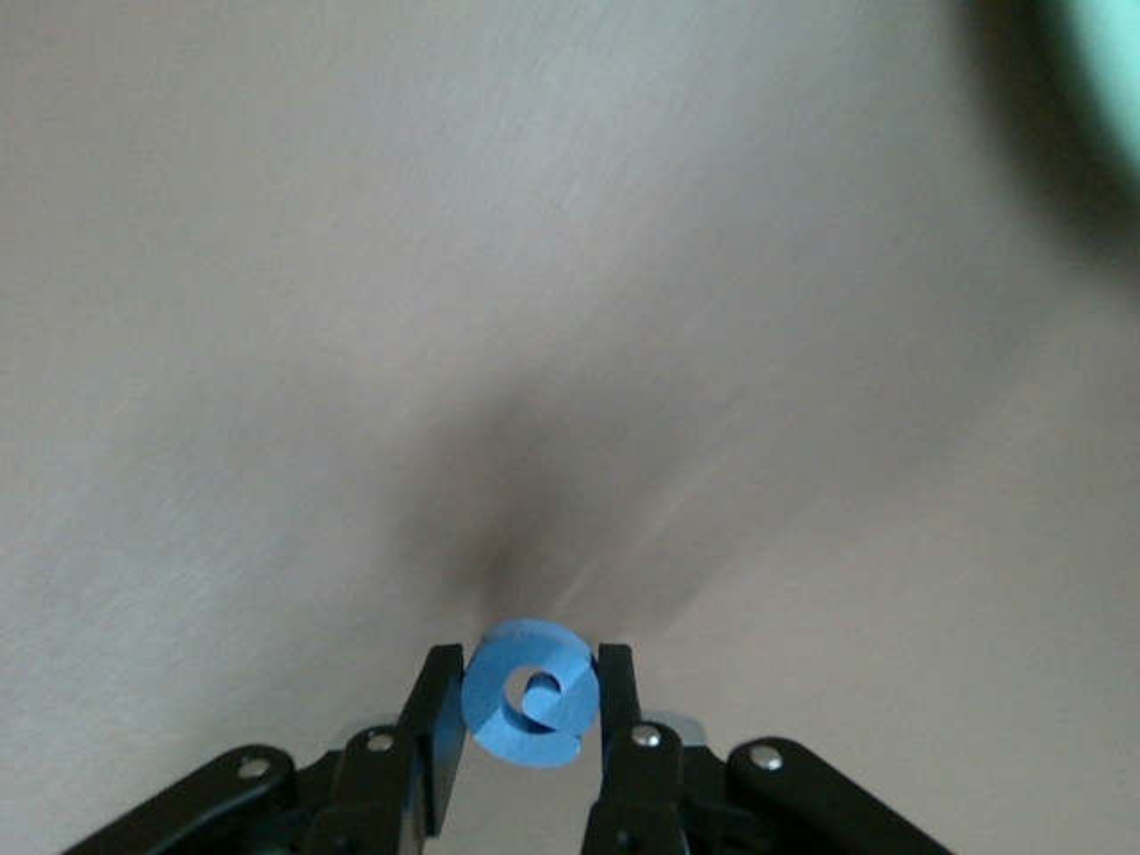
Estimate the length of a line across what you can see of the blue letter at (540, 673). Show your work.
True size ≈ 3.1 cm
Endpoints: (498, 758), (564, 627)
Size in the image = √((564 - 498)² + (758 - 627)²) = 147 px
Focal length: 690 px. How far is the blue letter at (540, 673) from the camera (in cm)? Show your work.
Distance = focal length · true size / size in the image = 690 · 3.1 / 147 = 14.6 cm
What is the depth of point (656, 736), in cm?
11.5
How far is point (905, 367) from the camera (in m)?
0.181
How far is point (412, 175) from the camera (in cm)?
15.8
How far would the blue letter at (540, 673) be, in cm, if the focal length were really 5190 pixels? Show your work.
Distance = focal length · true size / size in the image = 5190 · 3.1 / 147 = 109.4 cm
